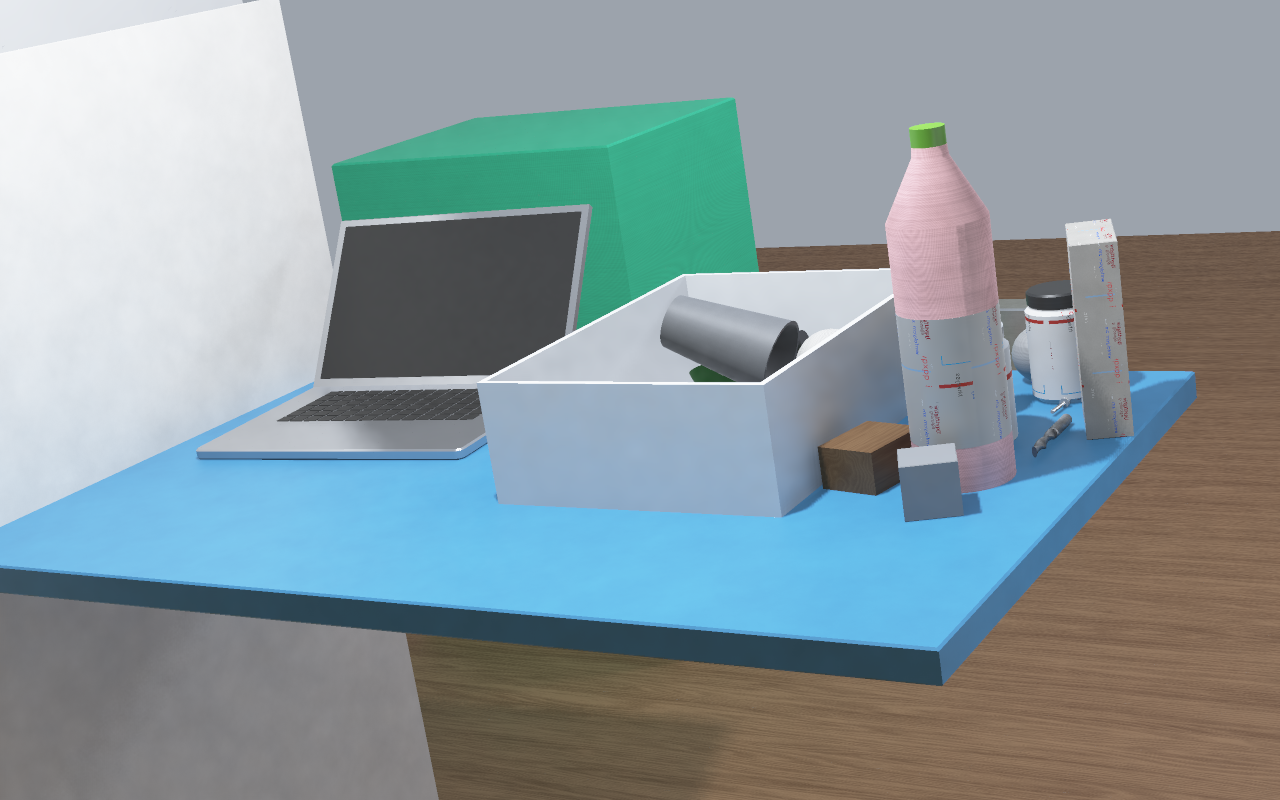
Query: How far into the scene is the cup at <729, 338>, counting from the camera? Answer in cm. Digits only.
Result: 173
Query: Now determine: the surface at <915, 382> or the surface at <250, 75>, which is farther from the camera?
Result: surface at <250, 75>
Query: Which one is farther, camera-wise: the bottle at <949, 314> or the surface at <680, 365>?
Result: surface at <680, 365>
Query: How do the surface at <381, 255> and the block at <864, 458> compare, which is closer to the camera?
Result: block at <864, 458>
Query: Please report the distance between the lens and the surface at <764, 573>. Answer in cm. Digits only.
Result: 153
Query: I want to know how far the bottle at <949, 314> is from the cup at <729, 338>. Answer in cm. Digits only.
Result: 22
